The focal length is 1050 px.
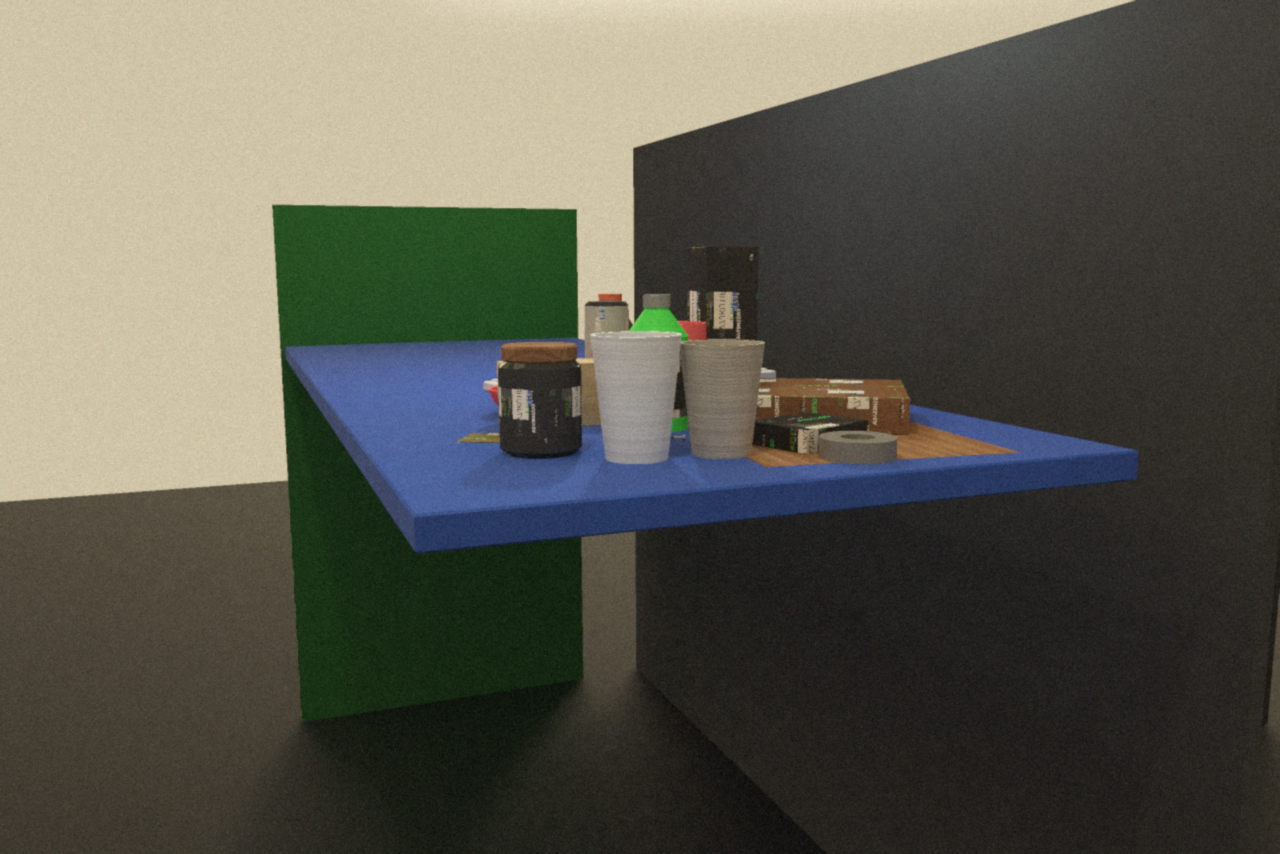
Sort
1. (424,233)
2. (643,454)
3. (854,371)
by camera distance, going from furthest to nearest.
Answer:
(424,233) > (854,371) > (643,454)

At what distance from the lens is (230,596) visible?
11.341 ft

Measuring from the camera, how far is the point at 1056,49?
50.71 inches

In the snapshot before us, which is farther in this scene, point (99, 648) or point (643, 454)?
point (99, 648)

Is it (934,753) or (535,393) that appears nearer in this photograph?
(535,393)

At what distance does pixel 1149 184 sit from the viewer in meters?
1.171

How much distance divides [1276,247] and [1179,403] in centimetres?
19.4

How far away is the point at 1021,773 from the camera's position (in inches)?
56.12

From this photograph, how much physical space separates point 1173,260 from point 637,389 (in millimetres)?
642

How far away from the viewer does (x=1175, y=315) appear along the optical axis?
1149mm

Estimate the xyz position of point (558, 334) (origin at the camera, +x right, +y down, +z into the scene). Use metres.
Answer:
(-0.201, -0.228, 2.596)

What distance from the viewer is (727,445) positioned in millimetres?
960

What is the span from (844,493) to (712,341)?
21.2cm

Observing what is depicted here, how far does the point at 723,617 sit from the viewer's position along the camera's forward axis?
2.288 m

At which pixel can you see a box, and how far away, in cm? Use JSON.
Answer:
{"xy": [801, 431], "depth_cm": 98.5}

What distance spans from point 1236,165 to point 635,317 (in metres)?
1.719

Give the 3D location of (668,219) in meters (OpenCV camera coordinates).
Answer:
(0.066, -0.481, 2.438)

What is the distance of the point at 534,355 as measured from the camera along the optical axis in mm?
954
